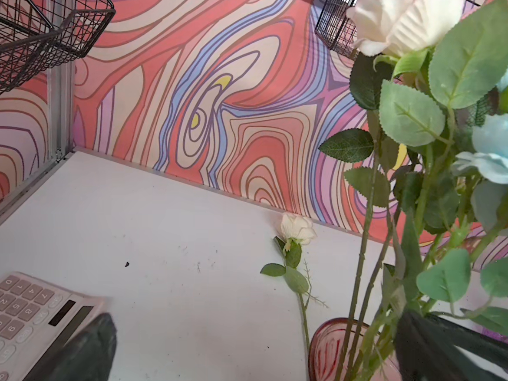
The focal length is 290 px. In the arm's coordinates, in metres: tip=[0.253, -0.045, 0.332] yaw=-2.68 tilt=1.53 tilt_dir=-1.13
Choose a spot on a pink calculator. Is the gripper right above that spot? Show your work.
Pink calculator: pixel (17, 324)
Where the gripper would land: below the image
Offset right in the image ≈ -0.171 m
Offset up in the image ≈ 0.153 m
Image right, in the arm's axes = (cos(yaw), sin(yaw)) = (cos(-2.68), sin(-2.68)) = (-0.895, -0.445)
Image up, in the arm's axes = (-sin(yaw), cos(yaw)) = (0.445, -0.895)
Move = offset right × image right + offset up × image up = -0.171 × (-0.895, -0.445) + 0.153 × (0.445, -0.895) = (0.221, -0.061) m
New position = tip + move = (0.253, -0.045) + (0.221, -0.061) = (0.474, -0.106) m
Length of the move = √(0.221² + (-0.061)²) = 0.229 m
Lined up (within 0.02 m)? 0.229 ≥ 0.02, so no
